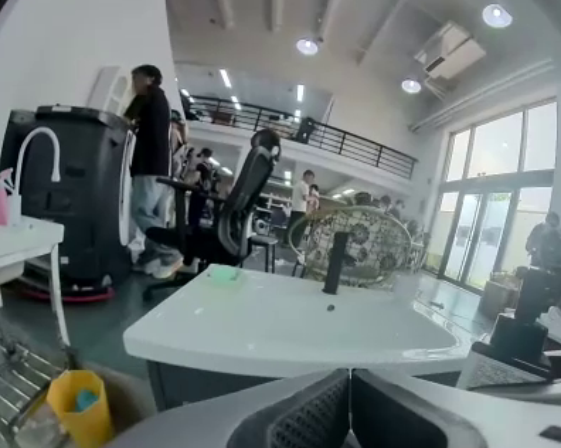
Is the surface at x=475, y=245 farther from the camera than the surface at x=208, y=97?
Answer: no
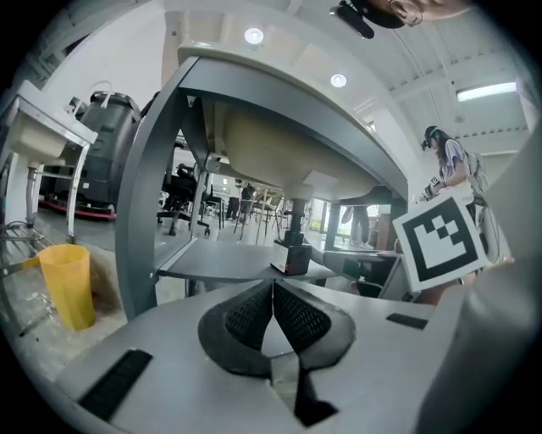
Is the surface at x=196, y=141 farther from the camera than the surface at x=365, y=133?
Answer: yes
